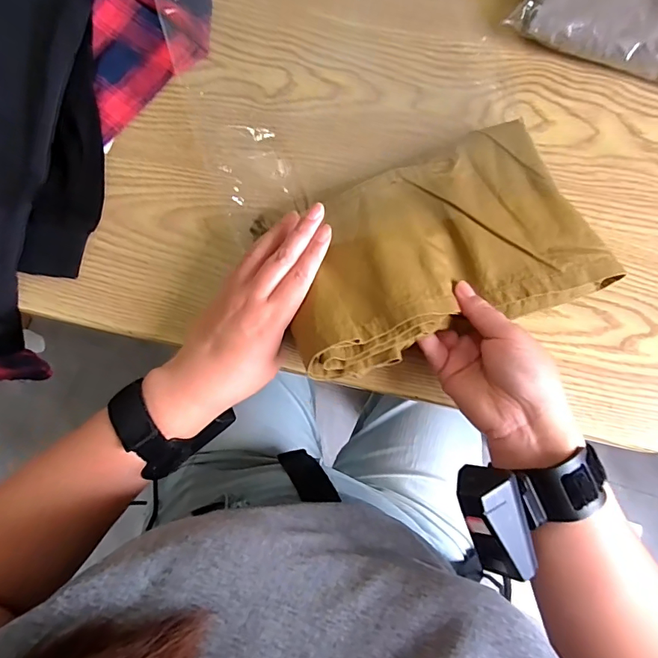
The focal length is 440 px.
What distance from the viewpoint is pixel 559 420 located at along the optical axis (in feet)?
0.902

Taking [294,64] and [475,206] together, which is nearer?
[475,206]

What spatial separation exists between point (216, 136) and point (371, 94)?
15.4cm

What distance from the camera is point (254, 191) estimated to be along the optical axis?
380mm

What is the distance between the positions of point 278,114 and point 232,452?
380 mm

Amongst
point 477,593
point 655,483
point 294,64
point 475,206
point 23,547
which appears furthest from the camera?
point 655,483

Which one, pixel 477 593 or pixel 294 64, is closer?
pixel 477 593

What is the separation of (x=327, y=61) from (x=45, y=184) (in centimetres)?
28.4

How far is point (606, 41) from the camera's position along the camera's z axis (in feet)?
1.337

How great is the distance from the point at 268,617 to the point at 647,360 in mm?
359

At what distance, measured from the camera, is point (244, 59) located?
0.427 m

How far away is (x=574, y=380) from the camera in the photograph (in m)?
0.367

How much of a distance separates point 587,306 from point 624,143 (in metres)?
0.171

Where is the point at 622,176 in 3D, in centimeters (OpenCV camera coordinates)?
(27.5, -14.3, 41.1)

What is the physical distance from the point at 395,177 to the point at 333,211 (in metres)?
0.059

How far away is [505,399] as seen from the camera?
286 mm

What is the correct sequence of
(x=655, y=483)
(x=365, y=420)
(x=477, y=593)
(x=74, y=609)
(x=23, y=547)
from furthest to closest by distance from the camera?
(x=655, y=483)
(x=365, y=420)
(x=23, y=547)
(x=477, y=593)
(x=74, y=609)

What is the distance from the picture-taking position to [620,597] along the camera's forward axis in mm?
267

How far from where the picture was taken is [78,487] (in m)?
0.277

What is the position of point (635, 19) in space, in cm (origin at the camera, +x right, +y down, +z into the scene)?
(28.4, -28.6, 40.6)

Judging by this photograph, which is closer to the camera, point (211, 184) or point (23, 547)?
point (23, 547)

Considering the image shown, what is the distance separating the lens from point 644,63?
1.361 feet

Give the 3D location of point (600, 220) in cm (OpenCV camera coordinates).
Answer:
(24.7, -9.8, 39.9)
